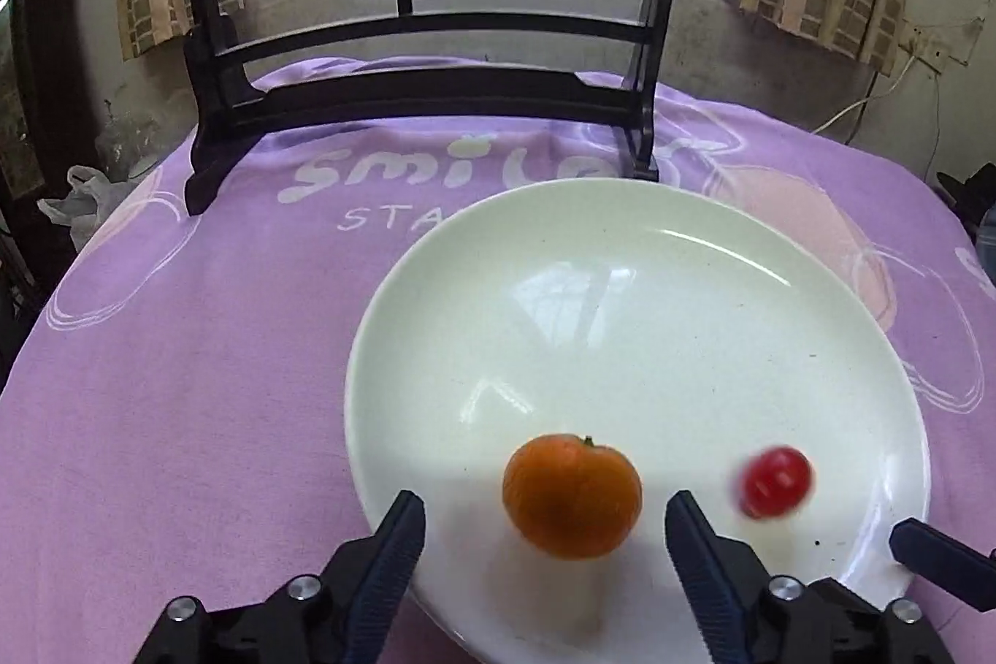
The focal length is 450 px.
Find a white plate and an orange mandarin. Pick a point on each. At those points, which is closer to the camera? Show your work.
White plate: at (697, 316), depth ≈ 21.8 cm
Orange mandarin: at (571, 495), depth ≈ 12.8 cm
Depths: 12.8 < 21.8
Closer to the camera: orange mandarin
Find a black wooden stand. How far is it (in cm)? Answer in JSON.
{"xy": [420, 97], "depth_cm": 27.4}
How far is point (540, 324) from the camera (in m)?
0.21
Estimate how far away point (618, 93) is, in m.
0.27
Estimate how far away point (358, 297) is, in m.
0.21
